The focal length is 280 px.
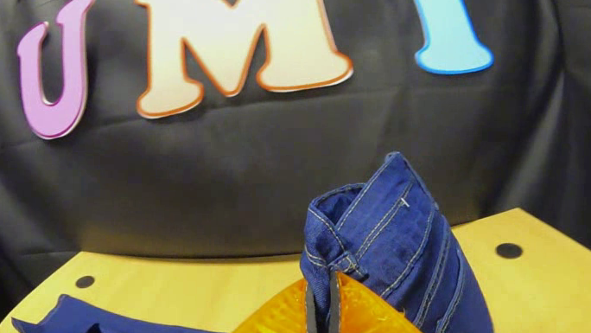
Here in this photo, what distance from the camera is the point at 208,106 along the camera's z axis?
435 mm

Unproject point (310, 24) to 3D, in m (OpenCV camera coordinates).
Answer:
(0.020, -0.267, 0.402)

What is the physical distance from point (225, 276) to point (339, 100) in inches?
19.08

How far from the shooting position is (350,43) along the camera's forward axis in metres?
0.412

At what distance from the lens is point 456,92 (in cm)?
43.5

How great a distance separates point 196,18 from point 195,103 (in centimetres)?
17.1

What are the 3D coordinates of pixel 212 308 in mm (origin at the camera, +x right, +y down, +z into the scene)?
(-172, 322, 469)

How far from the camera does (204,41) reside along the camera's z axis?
401 mm

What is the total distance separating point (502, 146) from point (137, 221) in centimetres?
84.1

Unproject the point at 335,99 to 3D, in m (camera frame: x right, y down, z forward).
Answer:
(0.065, -0.124, 0.438)

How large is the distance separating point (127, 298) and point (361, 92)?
70.1 centimetres

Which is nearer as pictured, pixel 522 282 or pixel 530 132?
pixel 522 282

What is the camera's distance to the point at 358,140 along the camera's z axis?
461 millimetres

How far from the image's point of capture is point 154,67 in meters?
0.409

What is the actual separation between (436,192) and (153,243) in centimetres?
64.5

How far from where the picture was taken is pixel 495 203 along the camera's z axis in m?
0.587

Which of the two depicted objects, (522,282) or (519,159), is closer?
(522,282)

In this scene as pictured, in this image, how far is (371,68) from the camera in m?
0.424

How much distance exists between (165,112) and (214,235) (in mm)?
294

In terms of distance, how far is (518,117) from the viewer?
1.504 ft
